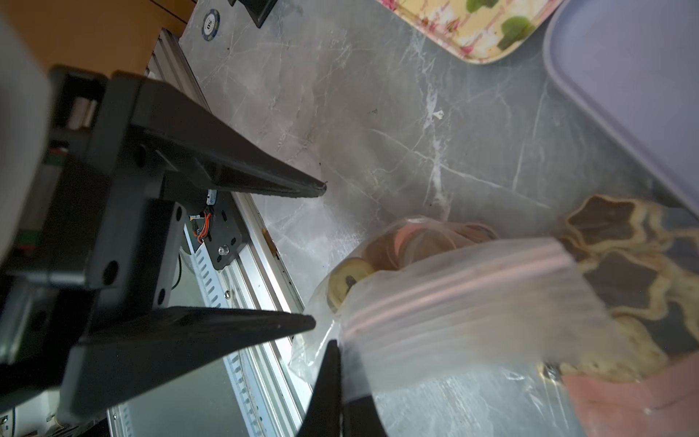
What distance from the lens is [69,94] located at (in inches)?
3.48

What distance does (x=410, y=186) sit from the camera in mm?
196

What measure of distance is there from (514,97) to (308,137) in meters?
0.17

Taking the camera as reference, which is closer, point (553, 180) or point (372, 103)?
point (553, 180)

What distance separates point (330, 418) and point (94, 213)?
0.307 ft

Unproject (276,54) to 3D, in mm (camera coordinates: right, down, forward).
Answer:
(-75, -170, 281)

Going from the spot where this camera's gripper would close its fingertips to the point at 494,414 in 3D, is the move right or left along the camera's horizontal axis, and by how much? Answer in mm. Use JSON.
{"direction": "right", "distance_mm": 101}

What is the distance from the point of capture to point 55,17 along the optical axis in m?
0.36

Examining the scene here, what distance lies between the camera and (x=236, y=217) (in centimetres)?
30.3

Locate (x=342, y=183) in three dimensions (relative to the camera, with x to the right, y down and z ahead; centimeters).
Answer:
(0.0, -2.6, 22.9)

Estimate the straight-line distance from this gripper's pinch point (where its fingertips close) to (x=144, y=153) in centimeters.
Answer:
11.0

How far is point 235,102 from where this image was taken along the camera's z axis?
1.042 ft

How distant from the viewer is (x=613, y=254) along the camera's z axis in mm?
119

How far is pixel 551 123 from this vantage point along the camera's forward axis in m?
0.15

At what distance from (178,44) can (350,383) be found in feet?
1.86

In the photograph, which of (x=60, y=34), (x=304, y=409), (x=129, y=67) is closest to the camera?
(x=304, y=409)

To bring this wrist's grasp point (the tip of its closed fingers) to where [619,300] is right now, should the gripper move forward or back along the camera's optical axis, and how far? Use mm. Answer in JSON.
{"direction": "forward", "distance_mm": 18}

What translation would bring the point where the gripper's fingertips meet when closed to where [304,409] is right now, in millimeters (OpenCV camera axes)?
(-38, 131, 147)

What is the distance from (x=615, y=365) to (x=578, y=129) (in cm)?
11.6

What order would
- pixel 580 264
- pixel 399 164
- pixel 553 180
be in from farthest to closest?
1. pixel 399 164
2. pixel 553 180
3. pixel 580 264

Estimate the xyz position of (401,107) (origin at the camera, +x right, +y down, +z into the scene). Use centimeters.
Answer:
(4.9, -8.1, 20.1)

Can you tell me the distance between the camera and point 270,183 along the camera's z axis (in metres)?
0.14

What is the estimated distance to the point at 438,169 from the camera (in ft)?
0.60

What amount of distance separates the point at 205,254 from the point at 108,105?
288 mm

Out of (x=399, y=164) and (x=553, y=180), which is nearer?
(x=553, y=180)

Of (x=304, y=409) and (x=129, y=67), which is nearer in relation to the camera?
(x=304, y=409)
